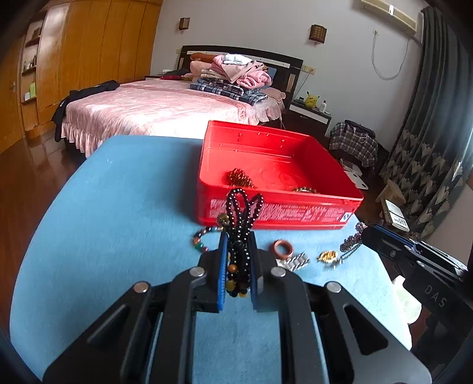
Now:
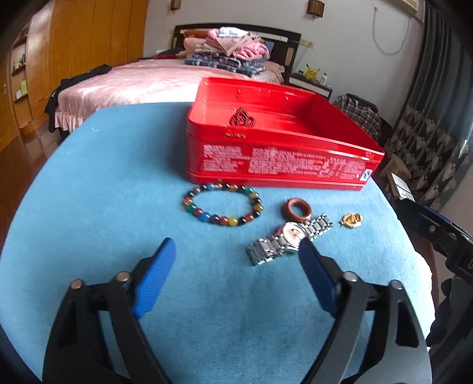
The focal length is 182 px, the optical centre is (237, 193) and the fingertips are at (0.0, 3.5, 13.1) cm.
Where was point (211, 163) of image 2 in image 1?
[216, 212]
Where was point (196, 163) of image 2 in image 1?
[203, 211]
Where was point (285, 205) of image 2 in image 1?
[272, 245]
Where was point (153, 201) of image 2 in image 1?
[168, 238]
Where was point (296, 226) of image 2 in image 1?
[279, 262]
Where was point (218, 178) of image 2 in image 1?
[220, 223]
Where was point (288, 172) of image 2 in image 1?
[276, 218]
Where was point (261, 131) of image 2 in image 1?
[255, 191]
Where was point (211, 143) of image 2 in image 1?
[216, 198]
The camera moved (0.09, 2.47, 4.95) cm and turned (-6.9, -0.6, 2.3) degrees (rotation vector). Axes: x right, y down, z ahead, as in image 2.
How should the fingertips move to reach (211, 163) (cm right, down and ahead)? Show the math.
Same point in image 1: (216, 212)
Lens distortion: small
Corrected for the turn = (216, 212) rotated by (6.9, 0.6, -2.3) degrees = (218, 191)
Parallax in y = 191 − 163 = 28 px
Pixels from centre = 191 − 193 = -2 px
Depth = (focal length × move down − pixels from centre × move ahead) ÷ parallax = (182 × 2.47 − (-2) × 4.95) ÷ 28 = (449.54 − (-9.9)) ÷ 28 = 459.44 ÷ 28 = 16.4 cm
Right of the camera = (x − centre x) × depth ÷ focal length = (211 − 237) × 16.4 ÷ 182 = -2.3 cm
Down from the camera = (y − centre y) × depth ÷ focal length = (163 − 193) × 16.4 ÷ 182 = -2.7 cm
From the fingertips = (right, down, depth) − fingertips = (-2.3, -2.7, 16.4) − (0.0, 3.5, 13.1) = (-2.3, -6.2, 3.3) cm
Between the fingers? no
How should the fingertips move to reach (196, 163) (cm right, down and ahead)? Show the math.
Same point in image 1: (203, 211)
Lens distortion: small
Corrected for the turn = (203, 211) rotated by (6.9, 0.6, -2.3) degrees = (205, 190)
Parallax in y = 190 − 163 = 27 px
Pixels from centre = 190 − 193 = -3 px
Depth = (focal length × move down − pixels from centre × move ahead) ÷ parallax = (182 × 2.47 − (-3) × 4.95) ÷ 27 = (449.54 − (-14.85)) ÷ 27 = 464.39 ÷ 27 = 17.2 cm
Right of the camera = (x − centre x) × depth ÷ focal length = (196 − 237) × 17.2 ÷ 182 = -3.9 cm
Down from the camera = (y − centre y) × depth ÷ focal length = (163 − 193) × 17.2 ÷ 182 = -2.8 cm
From the fingertips = (right, down, depth) − fingertips = (-3.9, -2.8, 17.2) − (0.0, 3.5, 13.1) = (-3.9, -6.3, 4.1) cm
Between the fingers? no
